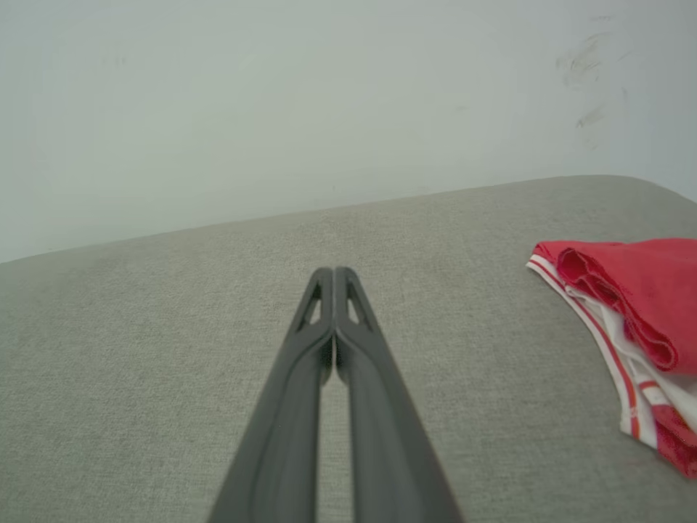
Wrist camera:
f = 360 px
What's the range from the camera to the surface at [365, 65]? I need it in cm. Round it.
56 cm
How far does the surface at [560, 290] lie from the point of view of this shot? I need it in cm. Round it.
27 cm
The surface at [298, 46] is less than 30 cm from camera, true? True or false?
false
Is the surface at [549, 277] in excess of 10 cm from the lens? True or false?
true
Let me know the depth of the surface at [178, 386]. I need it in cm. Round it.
25 cm
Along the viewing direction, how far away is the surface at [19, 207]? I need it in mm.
715 mm
